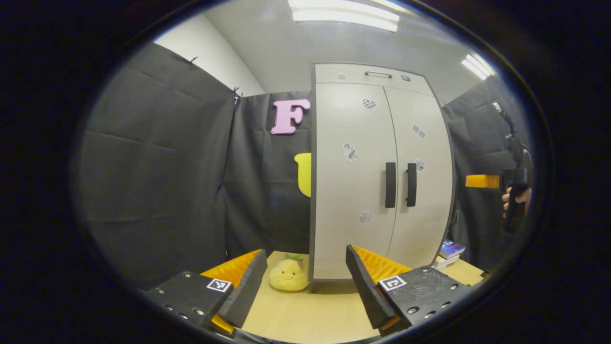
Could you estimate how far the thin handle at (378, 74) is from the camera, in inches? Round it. 9 in
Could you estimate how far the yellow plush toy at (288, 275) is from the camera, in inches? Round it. 11 in
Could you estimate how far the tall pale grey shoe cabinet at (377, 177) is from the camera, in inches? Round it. 9 in
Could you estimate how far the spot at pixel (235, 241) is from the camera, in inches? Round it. 18 in
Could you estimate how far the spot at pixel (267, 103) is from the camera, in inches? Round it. 20 in
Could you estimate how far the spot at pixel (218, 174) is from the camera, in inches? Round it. 17 in
